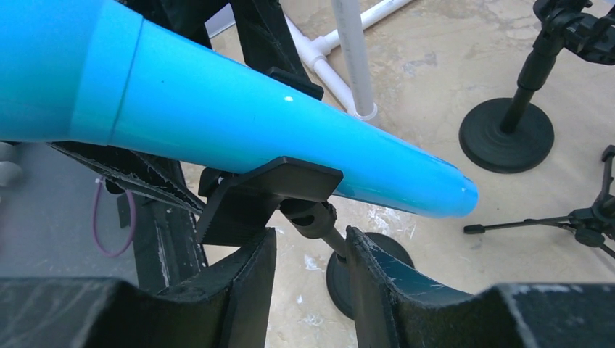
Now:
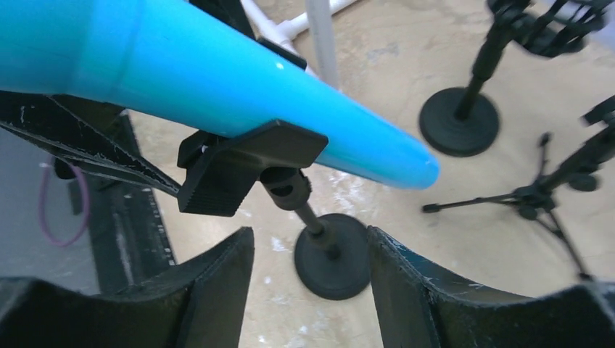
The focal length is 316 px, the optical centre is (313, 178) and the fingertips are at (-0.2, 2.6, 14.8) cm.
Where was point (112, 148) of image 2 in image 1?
[145, 169]
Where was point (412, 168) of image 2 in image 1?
[446, 197]
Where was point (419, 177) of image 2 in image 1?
[455, 205]
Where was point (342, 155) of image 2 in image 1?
[364, 187]
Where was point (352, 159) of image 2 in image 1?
[375, 191]
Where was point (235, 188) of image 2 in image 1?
[251, 220]
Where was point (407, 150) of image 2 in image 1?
[440, 177]
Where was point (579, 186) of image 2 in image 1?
out of view
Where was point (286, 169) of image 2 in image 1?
[304, 201]
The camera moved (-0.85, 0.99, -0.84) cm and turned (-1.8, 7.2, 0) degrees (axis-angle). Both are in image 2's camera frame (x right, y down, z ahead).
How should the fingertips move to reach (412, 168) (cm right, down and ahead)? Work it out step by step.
Match in image 1: (446, 197)
Lens distortion: small
With the camera's turn undone = (446, 197) rotated by (1.8, -7.2, 0) degrees = (401, 186)
Parallax in y = 186 - 168 = 18 px
Pixels from centre = 186 - 178 = 8 px
Depth = (focal length * move down - pixels from centre * move ahead) / parallax = (316 * 0.99 - 8 * (-0.84)) / 18 = (312.84 - (-6.72)) / 18 = 319.56 / 18 = 17.8 cm
Right of the camera = (x - centre x) * depth / focal length = (412 - 313) * 17.8 / 316 = 5.6 cm
Down from the camera = (y - centre y) * depth / focal length = (168 - 178) * 17.8 / 316 = -0.6 cm
From the fingertips = (right, down, depth) - fingertips = (5.6, -0.6, 17.8) - (-0.2, 2.6, 14.8) = (5.8, -3.2, 3.0) cm
Between the fingers? no
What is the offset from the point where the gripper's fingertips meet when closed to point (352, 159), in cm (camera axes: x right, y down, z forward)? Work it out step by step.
Match in image 1: (375, 191)
Lens distortion: small
With the camera's turn undone = (375, 191) rotated by (1.8, -7.2, 0) degrees = (335, 181)
Parallax in y = 181 - 159 = 22 px
Pixels from centre = 181 - 178 = 3 px
Depth = (focal length * move down - pixels from centre * move ahead) / parallax = (316 * 0.99 - 3 * (-0.84)) / 22 = (312.84 - (-2.52)) / 22 = 315.36 / 22 = 14.3 cm
Right of the camera = (x - centre x) * depth / focal length = (352 - 313) * 14.3 / 316 = 1.8 cm
Down from the camera = (y - centre y) * depth / focal length = (159 - 178) * 14.3 / 316 = -0.9 cm
From the fingertips = (right, down, depth) - fingertips = (1.8, -0.9, 14.3) - (-0.2, 2.6, 14.8) = (2.0, -3.5, -0.5) cm
Between the fingers? no
